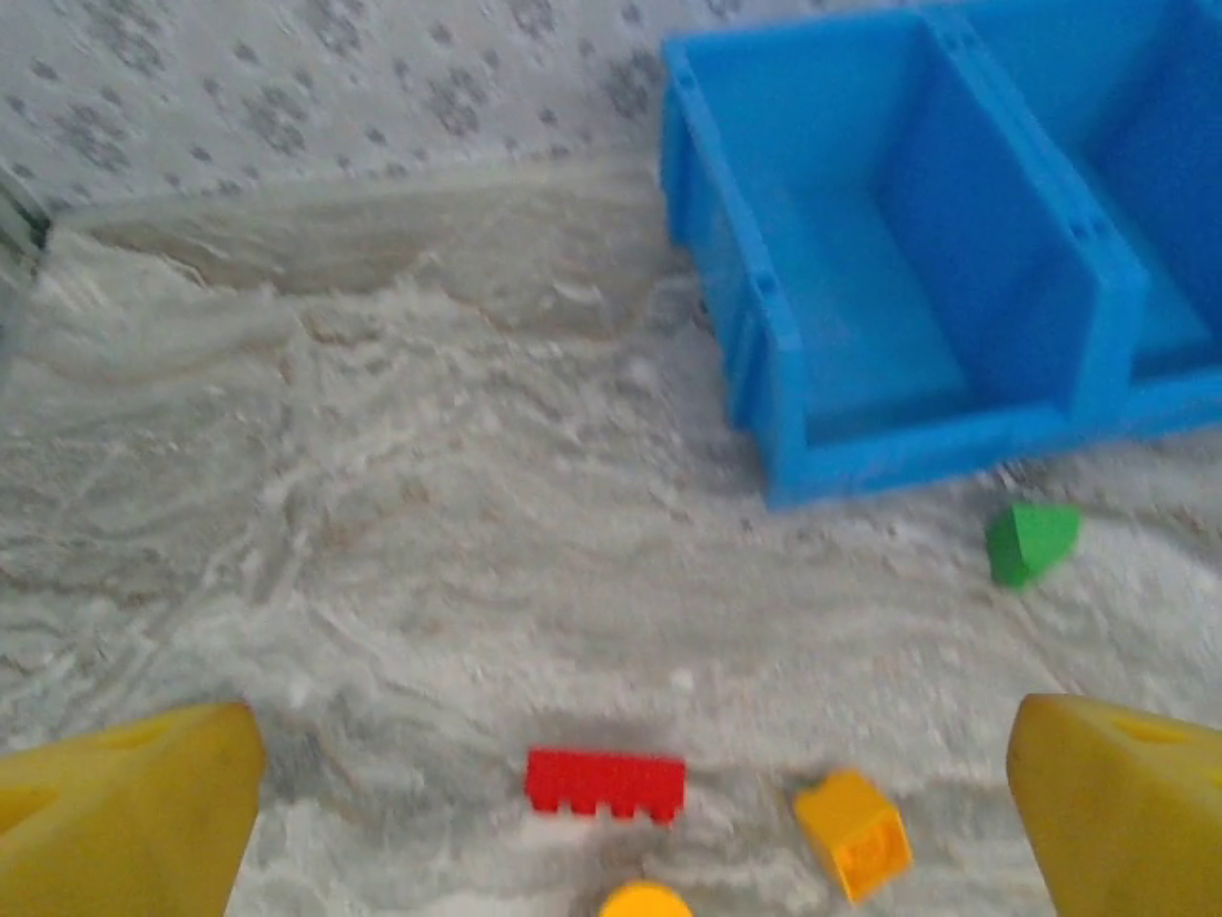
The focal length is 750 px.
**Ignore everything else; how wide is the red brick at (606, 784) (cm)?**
2.2 centimeters

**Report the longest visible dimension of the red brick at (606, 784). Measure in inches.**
2.5 inches

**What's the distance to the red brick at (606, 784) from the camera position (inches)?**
11.6 inches

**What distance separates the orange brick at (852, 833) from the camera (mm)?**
288 millimeters

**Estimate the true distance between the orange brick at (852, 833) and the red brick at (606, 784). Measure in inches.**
3.8 inches

